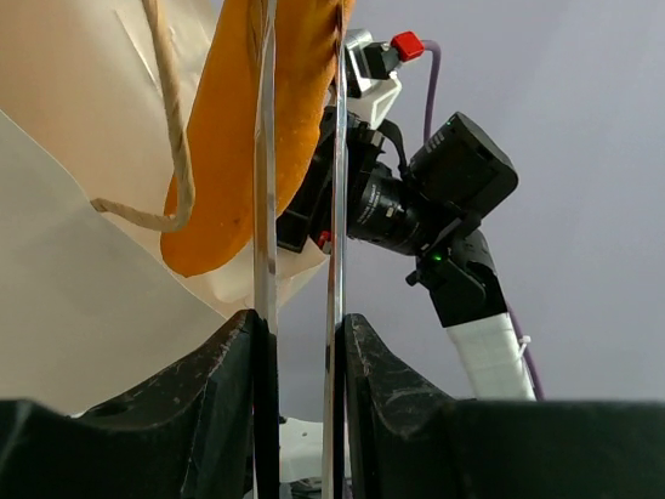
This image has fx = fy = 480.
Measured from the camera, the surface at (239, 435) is 9.8 centimeters away.
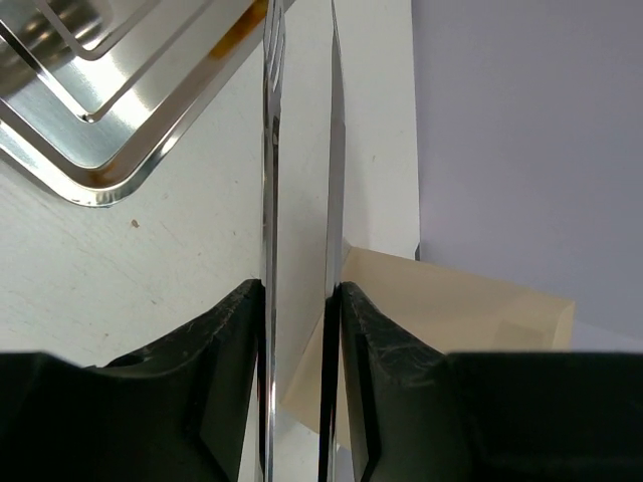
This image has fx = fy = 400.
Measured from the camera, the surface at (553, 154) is 64.5 centimeters away.
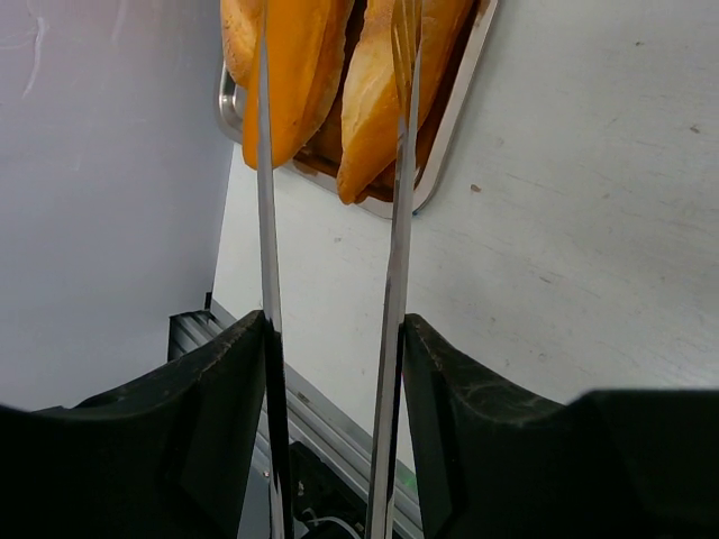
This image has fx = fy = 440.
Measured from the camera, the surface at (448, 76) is 26.5 centimeters away.
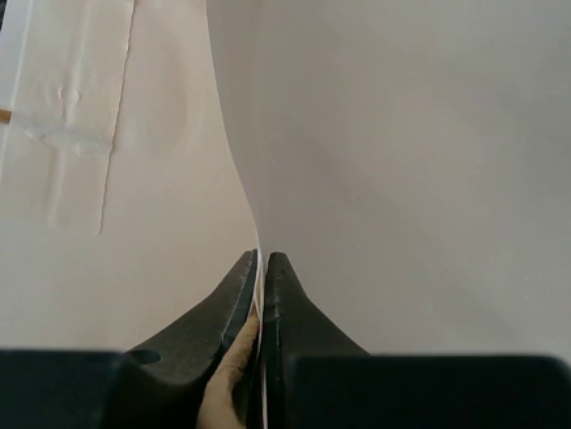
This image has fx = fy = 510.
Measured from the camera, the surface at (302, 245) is 24.9 centimeters away.
